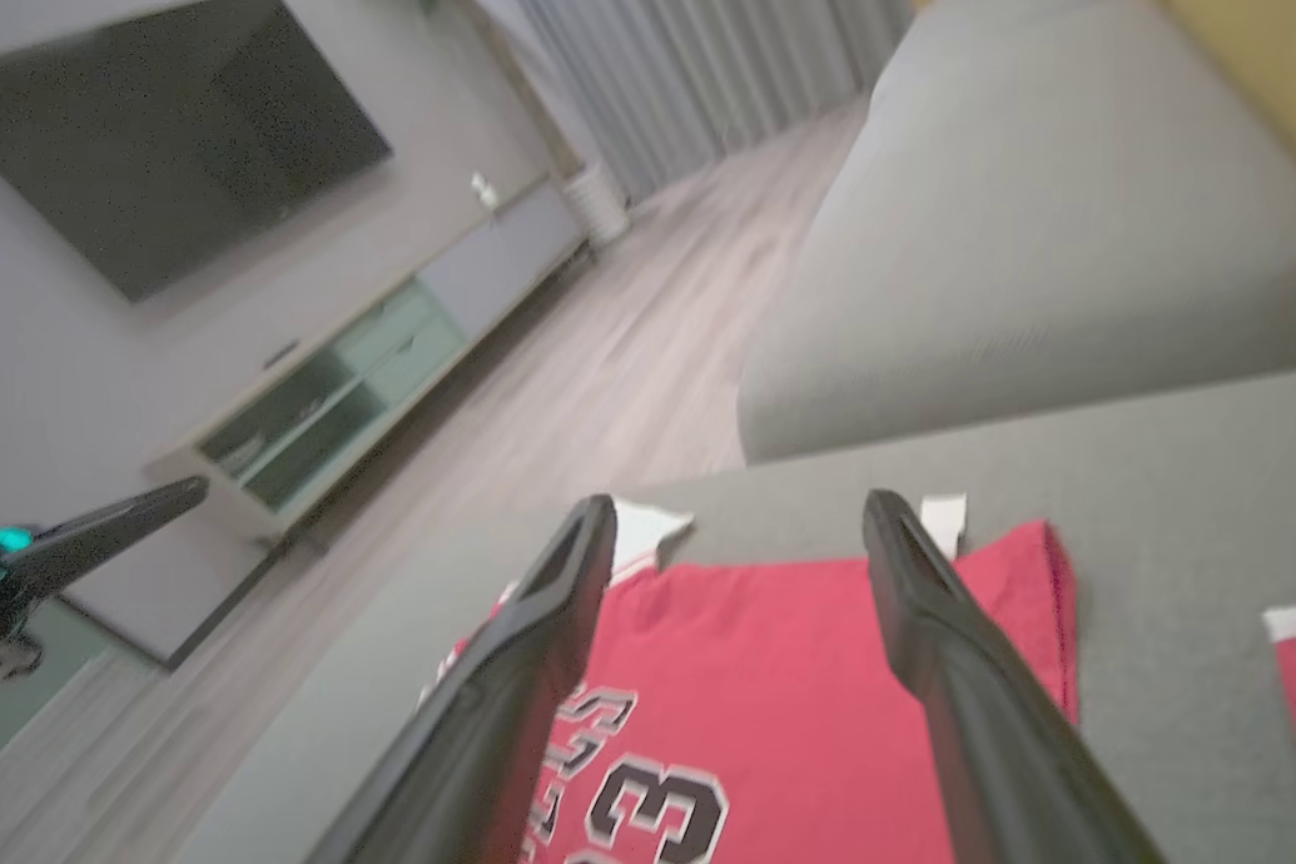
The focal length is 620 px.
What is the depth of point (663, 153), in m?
3.90
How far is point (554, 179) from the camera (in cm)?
302.9
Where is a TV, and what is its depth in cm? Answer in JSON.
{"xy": [154, 127], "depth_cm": 191.3}
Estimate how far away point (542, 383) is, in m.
2.18
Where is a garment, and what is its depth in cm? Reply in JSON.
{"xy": [744, 664], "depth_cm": 34.3}
